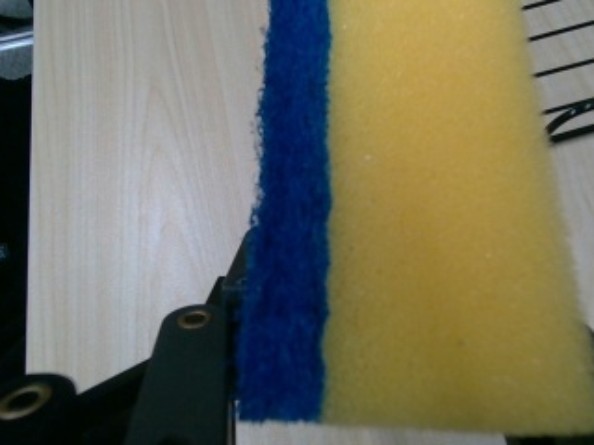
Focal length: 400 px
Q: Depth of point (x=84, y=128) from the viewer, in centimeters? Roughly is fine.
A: About 22 cm.
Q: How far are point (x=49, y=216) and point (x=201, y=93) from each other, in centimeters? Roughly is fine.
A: Around 10 cm.
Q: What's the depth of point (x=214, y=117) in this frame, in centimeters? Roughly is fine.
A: About 22 cm.
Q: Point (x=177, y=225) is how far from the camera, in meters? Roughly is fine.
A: About 0.20 m from the camera.
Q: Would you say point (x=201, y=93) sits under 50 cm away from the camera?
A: yes
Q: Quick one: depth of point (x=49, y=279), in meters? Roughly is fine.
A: Its depth is about 0.19 m.
